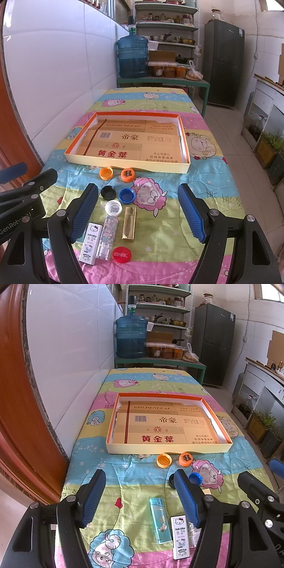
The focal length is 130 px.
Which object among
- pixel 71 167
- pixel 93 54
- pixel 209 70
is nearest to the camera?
pixel 71 167

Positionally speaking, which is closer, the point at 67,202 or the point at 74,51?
the point at 67,202

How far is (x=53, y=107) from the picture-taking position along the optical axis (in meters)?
0.358

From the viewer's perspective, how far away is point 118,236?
0.604 ft

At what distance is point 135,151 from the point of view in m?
0.349

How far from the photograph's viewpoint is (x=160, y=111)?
21.13 inches

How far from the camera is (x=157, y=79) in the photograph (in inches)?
41.04

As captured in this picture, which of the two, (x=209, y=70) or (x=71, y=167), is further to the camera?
(x=209, y=70)

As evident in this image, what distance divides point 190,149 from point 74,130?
1.294ft

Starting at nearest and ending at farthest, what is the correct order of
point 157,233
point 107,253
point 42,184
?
point 42,184
point 107,253
point 157,233

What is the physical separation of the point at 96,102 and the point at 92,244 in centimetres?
64.9

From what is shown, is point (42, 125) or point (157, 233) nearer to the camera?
point (157, 233)

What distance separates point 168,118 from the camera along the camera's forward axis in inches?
17.95

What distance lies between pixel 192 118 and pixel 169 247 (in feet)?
1.473

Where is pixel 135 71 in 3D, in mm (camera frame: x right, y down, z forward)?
(-52, -615, 1052)

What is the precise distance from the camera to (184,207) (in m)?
0.097

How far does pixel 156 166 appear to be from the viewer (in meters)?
0.283

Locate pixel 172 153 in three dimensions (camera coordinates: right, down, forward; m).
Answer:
(0.079, 0.030, 0.339)

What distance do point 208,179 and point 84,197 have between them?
274mm

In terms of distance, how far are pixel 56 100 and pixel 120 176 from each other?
334mm

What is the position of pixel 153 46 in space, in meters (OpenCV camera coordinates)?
(0.131, -1.037, 1.189)

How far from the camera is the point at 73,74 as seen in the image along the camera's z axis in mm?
440

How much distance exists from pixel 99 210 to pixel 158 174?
5.86 inches
